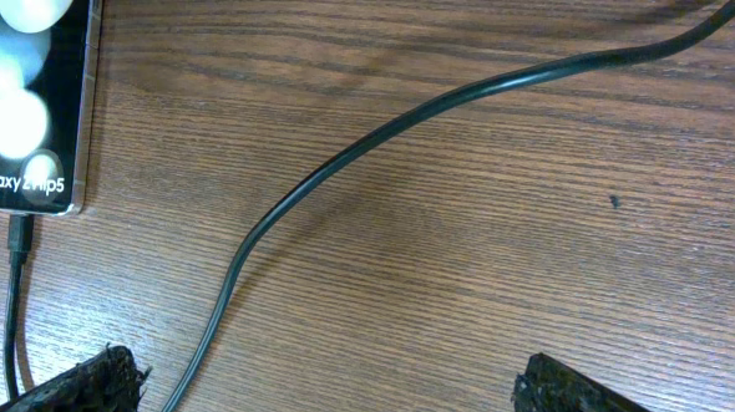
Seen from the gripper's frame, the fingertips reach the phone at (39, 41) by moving 0.15 metres left, 0.07 metres up and 0.14 metres forward.
